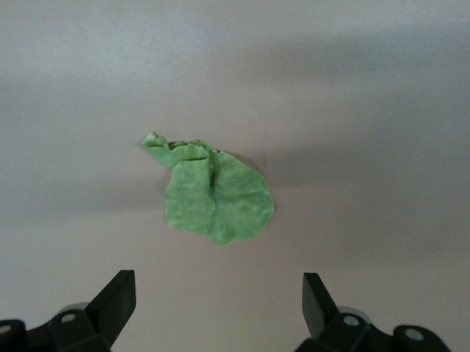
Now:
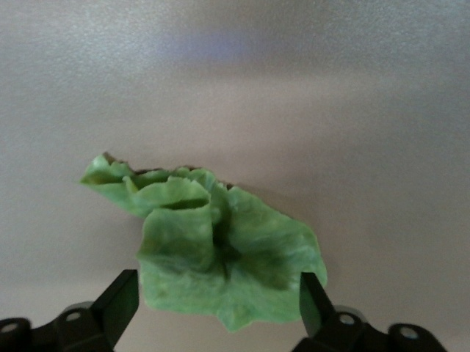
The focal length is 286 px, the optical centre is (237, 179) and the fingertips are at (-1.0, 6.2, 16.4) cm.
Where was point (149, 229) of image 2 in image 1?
[174, 175]
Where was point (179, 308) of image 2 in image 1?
[188, 226]
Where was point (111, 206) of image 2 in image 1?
[154, 161]
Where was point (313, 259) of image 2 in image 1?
[265, 196]
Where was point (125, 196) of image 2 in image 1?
[163, 154]
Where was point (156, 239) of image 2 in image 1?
[177, 180]
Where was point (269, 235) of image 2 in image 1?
[241, 179]
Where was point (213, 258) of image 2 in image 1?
[209, 192]
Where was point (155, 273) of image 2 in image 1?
[174, 205]
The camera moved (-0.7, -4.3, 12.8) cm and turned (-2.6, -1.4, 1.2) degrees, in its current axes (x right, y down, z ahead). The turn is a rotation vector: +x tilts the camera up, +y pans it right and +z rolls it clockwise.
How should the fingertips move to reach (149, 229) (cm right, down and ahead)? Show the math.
Same point in image 1: (174, 175)
Lens distortion: small
With the camera's turn undone = (174, 175) rotated by (2.6, 1.4, -1.2) degrees = (181, 163)
Shift in y = 163 - 229 = -66 px
Pixels from centre = 163 - 179 = -16 px
Depth = (focal length × move down - pixels from centre × move ahead) / shift = (286 × (-4.3) - (-16) × 12.8) / (-66) = (-1229.8 - (-204.8)) / (-66) = -1025 / (-66) = 15.5 cm
Right of the camera = (x - centre x) × depth / focal length = (149 - 237) × 15.5 / 286 = -4.8 cm
Down from the camera = (y - centre y) × depth / focal length = (229 - 179) × 15.5 / 286 = 2.7 cm
From the fingertips = (right, down, depth) - fingertips = (-4.8, 2.7, 15.5) - (-1.0, 6.2, 16.4) = (-3.8, -3.5, -0.9) cm
Between the fingers? no
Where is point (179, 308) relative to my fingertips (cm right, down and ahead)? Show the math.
Same point in image 1: (188, 226)
Lens distortion: small
With the camera's turn undone = (188, 226) rotated by (2.6, 1.4, -1.2) degrees = (196, 214)
Shift in y = 214 - 308 = -94 px
Pixels from centre = 214 - 179 = 35 px
Depth = (focal length × move down - pixels from centre × move ahead) / shift = (286 × (-4.3) - 35 × 12.8) / (-94) = (-1229.8 - 448) / (-94) = -1677.8 / (-94) = 17.8 cm
Right of the camera = (x - centre x) × depth / focal length = (179 - 237) × 17.8 / 286 = -3.6 cm
Down from the camera = (y - centre y) × depth / focal length = (308 - 179) × 17.8 / 286 = 8.0 cm
From the fingertips = (right, down, depth) - fingertips = (-3.6, 8.0, 17.8) - (-1.0, 6.2, 16.4) = (-2.6, 1.8, 1.4) cm
Between the fingers? no
